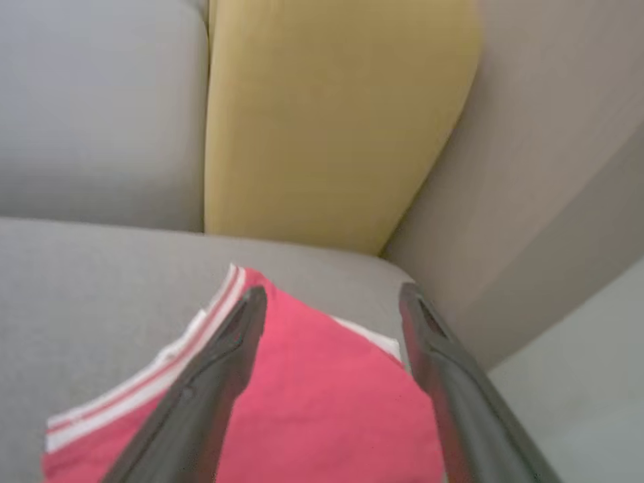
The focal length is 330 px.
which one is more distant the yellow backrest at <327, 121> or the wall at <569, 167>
The yellow backrest
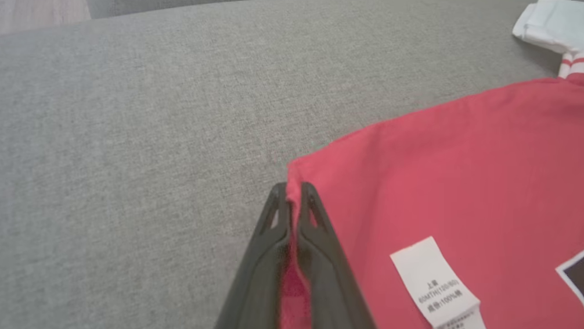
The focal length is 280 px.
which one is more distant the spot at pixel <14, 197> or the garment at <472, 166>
The garment at <472, 166>
